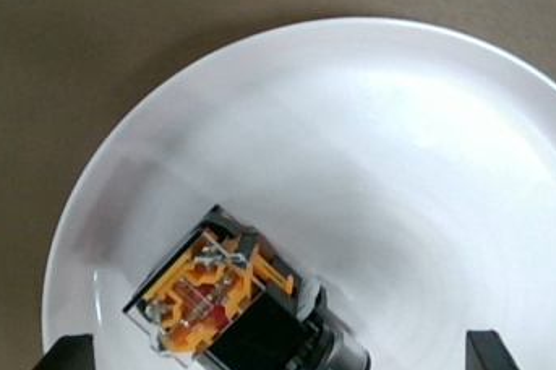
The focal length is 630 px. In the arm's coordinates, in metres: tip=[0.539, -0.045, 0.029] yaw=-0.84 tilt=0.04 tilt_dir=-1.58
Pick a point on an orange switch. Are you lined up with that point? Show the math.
Orange switch: at (250, 322)
Where the gripper would land: (280, 328)
Error right in the image ≈ -0.009 m
Error up in the image ≈ 0.002 m
Image right, in the arm's axes = (cos(yaw), sin(yaw)) = (cos(-0.84), sin(-0.84)) = (0.667, -0.745)
Image up, in the arm's axes = (-sin(yaw), cos(yaw)) = (0.745, 0.667)
Move = error right · image right + error up · image up = -0.009 · (0.667, -0.745) + 0.002 · (0.745, 0.667) = (-0.005, 0.008) m
New position = tip + move = (0.539, -0.045) + (-0.005, 0.008) = (0.534, -0.037) m
Length of the move = √((-0.005)² + 0.008²) = 0.009 m
Lined up (within 0.02 m)? 0.009 < 0.02, so yes
